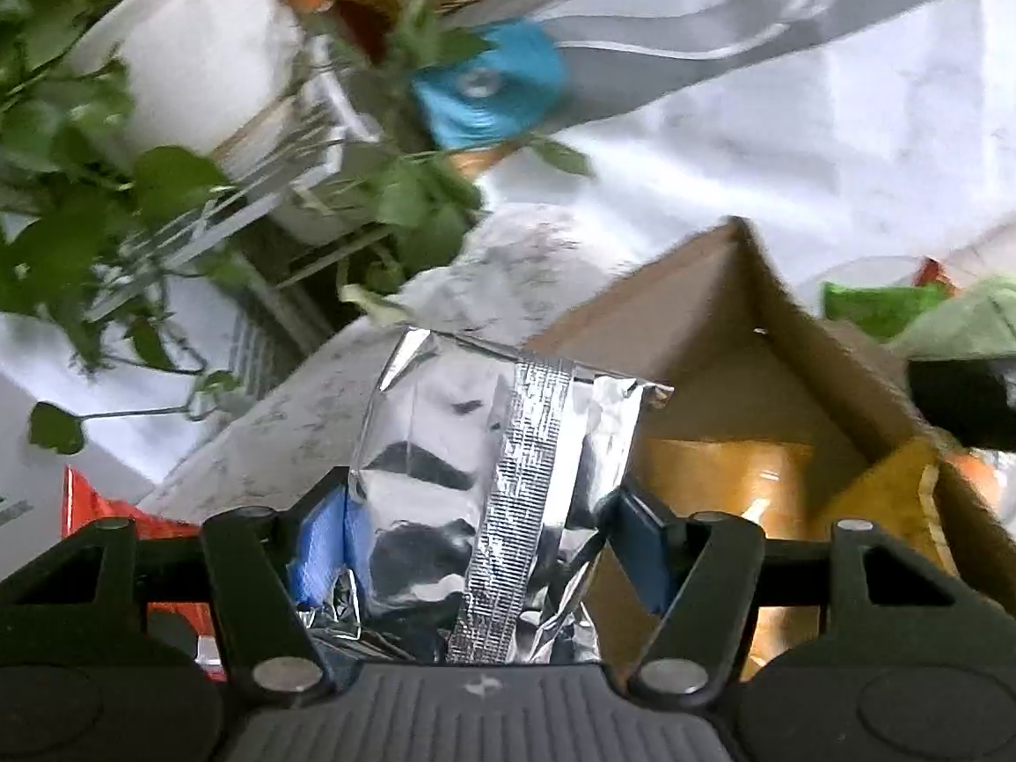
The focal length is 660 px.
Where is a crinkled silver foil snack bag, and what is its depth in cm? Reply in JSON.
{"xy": [488, 471], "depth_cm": 12.3}
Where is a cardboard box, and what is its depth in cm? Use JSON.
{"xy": [703, 320], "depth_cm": 29.6}
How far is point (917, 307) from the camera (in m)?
0.44
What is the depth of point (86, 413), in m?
0.45
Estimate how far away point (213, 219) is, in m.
0.40
